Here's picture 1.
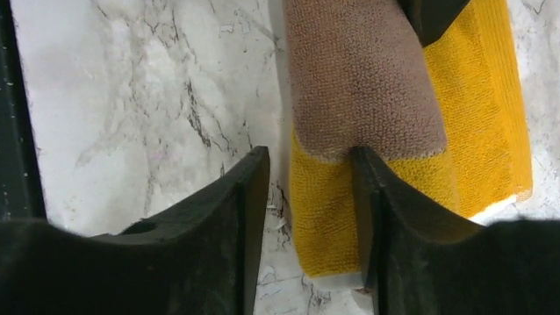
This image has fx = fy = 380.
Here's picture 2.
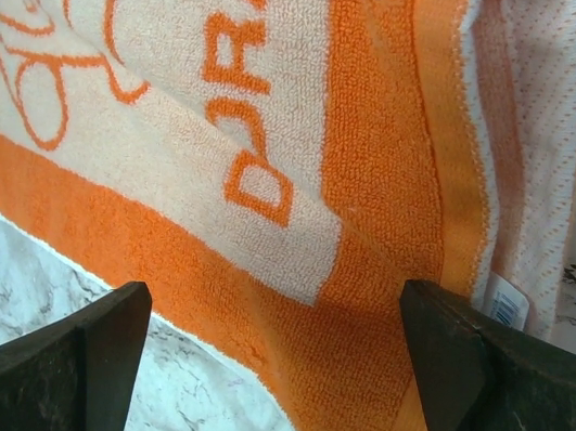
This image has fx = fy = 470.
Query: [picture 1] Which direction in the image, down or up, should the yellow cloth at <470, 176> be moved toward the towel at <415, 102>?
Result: up
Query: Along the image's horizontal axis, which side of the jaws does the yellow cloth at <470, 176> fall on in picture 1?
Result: right
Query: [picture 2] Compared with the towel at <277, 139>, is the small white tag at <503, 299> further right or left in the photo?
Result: right
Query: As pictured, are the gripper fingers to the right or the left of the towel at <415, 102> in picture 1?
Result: left
